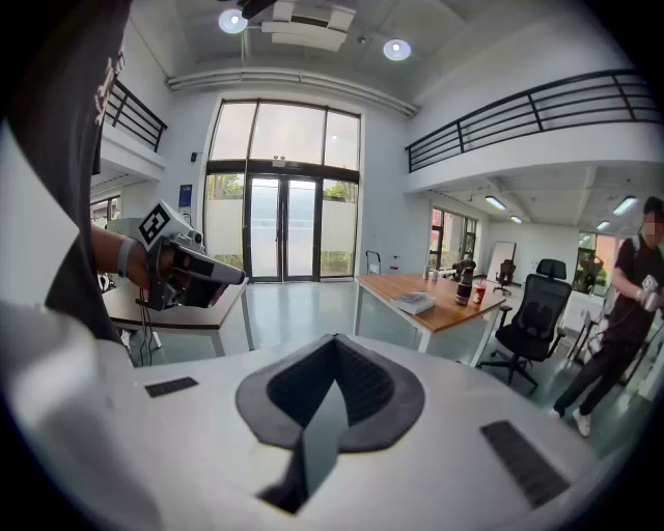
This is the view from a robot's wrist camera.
### Of the two, the spot at pixel (x=441, y=239) and the spot at pixel (x=314, y=233), which one is farther back?
[a] the spot at pixel (x=314, y=233)
[b] the spot at pixel (x=441, y=239)
[b] the spot at pixel (x=441, y=239)

### Which sits in front relative to the camera, the spot at pixel (x=370, y=124) or the spot at pixel (x=311, y=314)?
[a] the spot at pixel (x=370, y=124)
[b] the spot at pixel (x=311, y=314)
[b] the spot at pixel (x=311, y=314)

### Estimate the distance from the camera to the spot at pixel (x=273, y=266).
[a] 349 cm
[b] 534 cm
[c] 229 cm
[a] 349 cm

### How far is it from the spot at pixel (x=234, y=203) over to the spot at pixel (x=273, y=266)?
[a] 167 cm
[b] 82 cm
[a] 167 cm

